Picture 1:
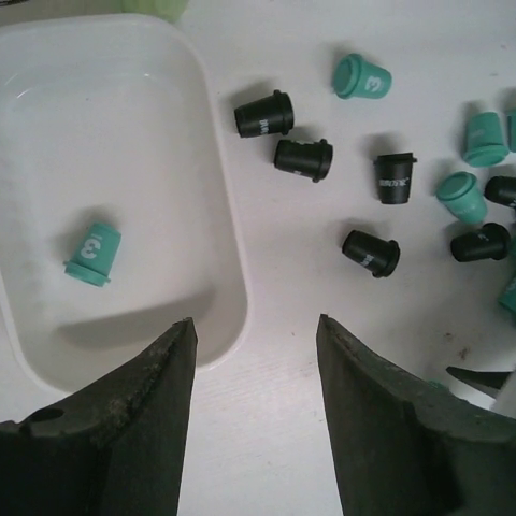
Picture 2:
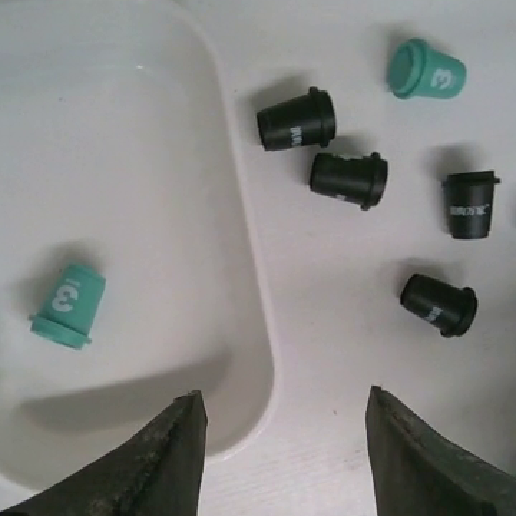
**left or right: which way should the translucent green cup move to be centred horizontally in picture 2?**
left

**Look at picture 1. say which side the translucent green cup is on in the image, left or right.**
right

